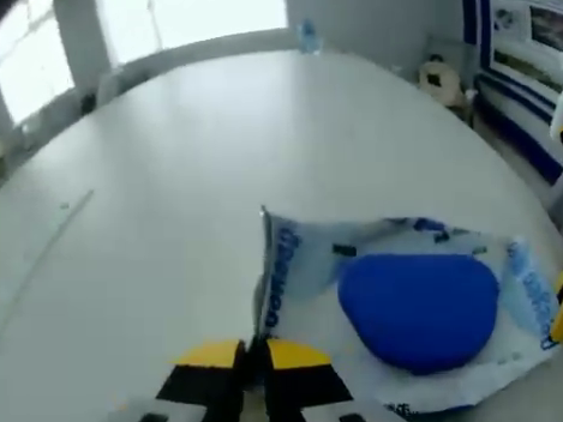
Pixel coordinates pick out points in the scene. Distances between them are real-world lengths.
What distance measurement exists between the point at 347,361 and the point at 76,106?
2574 millimetres

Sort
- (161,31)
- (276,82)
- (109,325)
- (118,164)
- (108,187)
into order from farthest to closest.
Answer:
(161,31)
(276,82)
(118,164)
(108,187)
(109,325)

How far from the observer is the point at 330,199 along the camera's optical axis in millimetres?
208

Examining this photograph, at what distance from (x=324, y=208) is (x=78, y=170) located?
0.40 m

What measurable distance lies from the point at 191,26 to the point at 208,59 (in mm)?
368

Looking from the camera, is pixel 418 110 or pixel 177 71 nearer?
pixel 418 110

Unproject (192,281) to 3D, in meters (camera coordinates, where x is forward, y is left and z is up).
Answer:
(0.154, 0.057, -0.045)

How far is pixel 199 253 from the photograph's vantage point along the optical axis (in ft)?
0.56

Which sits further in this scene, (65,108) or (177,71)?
(65,108)

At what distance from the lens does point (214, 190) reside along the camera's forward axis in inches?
9.13

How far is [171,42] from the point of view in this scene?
1801 mm

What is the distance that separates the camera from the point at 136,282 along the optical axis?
154 millimetres

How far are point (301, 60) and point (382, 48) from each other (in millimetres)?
1298

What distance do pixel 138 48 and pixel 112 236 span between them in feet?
8.43

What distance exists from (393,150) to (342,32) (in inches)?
78.68

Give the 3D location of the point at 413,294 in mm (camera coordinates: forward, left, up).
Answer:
(123, -75, -44)

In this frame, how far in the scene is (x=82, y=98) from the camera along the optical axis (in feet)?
5.28

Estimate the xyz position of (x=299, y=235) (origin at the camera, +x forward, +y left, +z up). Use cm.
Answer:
(15.8, -1.1, -1.5)

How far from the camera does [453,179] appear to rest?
0.23 m

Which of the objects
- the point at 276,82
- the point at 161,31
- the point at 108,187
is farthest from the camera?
the point at 161,31

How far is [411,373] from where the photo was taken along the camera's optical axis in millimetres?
94

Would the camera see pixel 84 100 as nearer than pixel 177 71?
No

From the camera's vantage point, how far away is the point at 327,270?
143 mm
